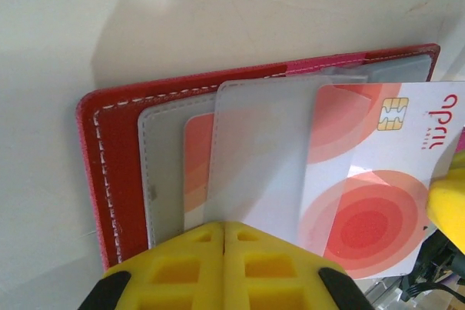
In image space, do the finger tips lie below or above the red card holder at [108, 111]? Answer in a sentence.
In the picture, the finger tips are below the red card holder at [108, 111].
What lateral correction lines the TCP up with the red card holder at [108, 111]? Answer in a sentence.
The TCP must translate sideways to align with the red card holder at [108, 111], by 2.5 centimeters to the left.
